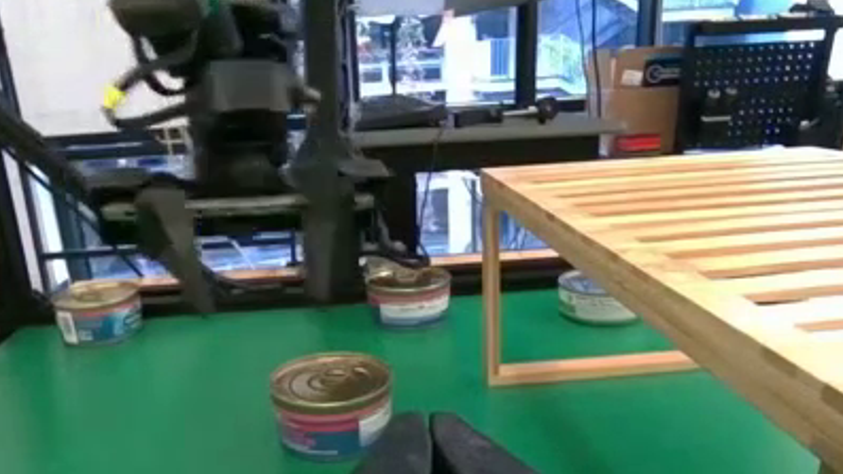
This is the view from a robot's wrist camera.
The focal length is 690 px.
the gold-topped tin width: 7.9 centimeters
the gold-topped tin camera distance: 44.5 centimeters
